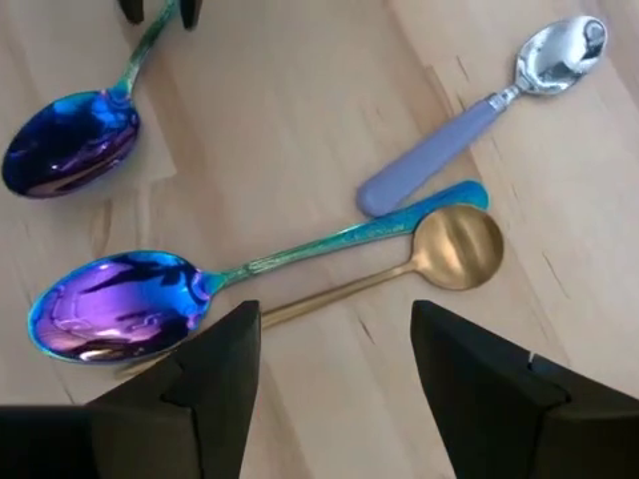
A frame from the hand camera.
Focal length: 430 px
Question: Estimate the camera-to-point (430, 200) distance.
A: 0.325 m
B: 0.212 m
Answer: B

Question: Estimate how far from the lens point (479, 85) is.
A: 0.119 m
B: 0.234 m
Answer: B

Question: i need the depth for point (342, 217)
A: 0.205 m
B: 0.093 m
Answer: A

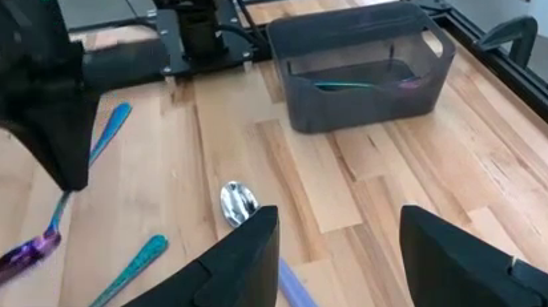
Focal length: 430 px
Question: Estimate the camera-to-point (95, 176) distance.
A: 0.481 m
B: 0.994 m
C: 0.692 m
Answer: A

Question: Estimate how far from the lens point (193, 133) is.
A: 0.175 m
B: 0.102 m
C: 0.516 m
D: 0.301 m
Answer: C

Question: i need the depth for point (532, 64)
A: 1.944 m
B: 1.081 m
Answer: A

